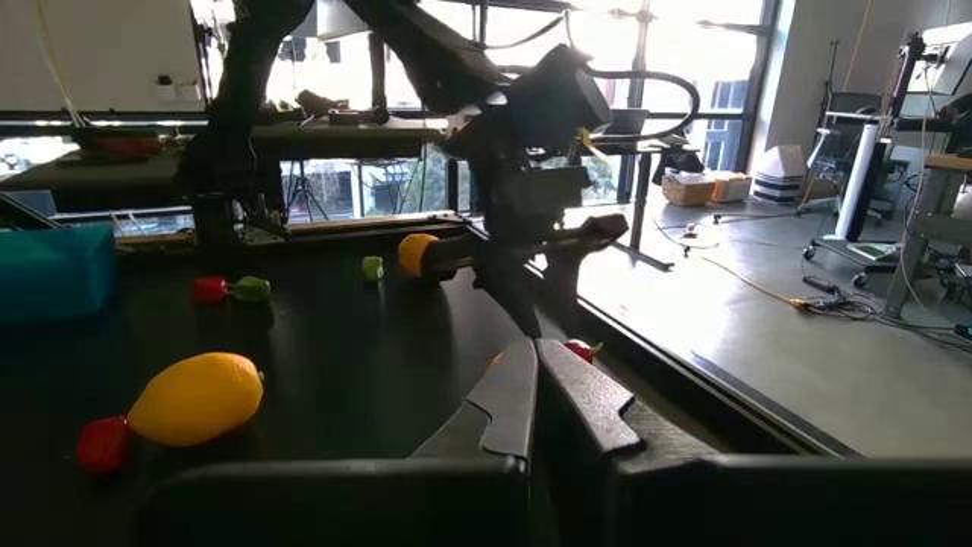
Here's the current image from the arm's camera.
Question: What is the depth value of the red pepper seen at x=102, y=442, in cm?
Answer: about 30.6 cm

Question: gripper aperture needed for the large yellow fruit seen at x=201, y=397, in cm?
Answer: about 5.5 cm

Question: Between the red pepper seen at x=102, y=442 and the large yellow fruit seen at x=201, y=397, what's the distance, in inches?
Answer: about 2.5 in

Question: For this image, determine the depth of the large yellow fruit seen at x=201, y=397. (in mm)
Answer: about 316 mm

